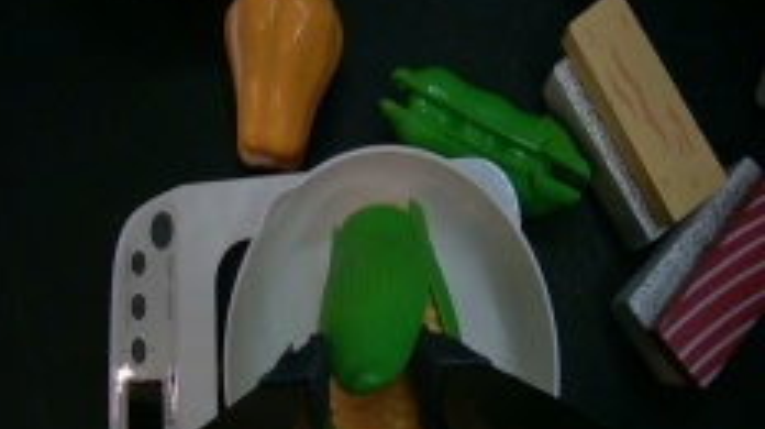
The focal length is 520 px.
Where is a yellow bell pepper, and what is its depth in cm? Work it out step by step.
Position in the image: (281, 41)
Opposite edges: (232, 72), (334, 72)
Apparent size = 334 - 232 = 102 px
Actual size: about 4.7 cm
Depth = focal length * actual size / apparent size = 520 * 4.7 / 102 = 24.0 cm
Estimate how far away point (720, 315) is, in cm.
21.2
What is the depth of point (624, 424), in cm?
24.0
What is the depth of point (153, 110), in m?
0.28
